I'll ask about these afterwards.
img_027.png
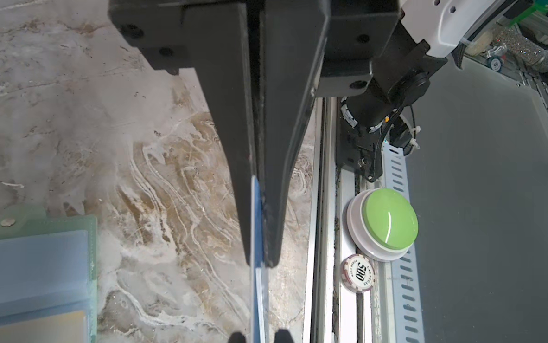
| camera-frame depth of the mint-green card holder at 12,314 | 23 cm |
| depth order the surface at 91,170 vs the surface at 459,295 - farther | The surface at 459,295 |
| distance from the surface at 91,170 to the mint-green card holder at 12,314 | 13 cm |
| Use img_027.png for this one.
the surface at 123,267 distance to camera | 29 cm |
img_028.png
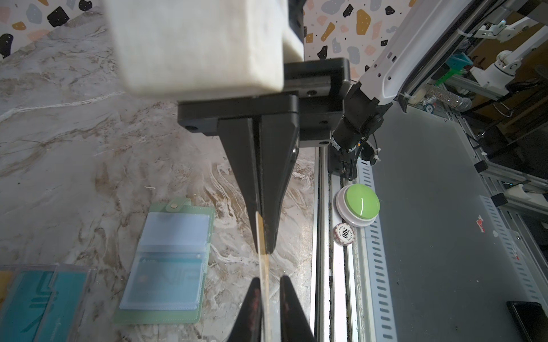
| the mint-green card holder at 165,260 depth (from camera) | 28 cm |
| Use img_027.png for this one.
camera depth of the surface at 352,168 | 44 cm |
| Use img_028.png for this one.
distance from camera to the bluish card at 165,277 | 27 cm |
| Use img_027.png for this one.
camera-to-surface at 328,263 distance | 37 cm |
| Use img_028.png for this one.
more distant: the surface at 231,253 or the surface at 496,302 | The surface at 496,302 |
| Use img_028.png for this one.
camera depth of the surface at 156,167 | 36 cm |
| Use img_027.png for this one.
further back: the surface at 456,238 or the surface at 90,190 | The surface at 456,238 |
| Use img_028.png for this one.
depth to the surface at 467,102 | 77 cm |
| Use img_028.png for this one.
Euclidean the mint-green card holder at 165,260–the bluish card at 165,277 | 2 cm |
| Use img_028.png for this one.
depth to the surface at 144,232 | 29 cm |
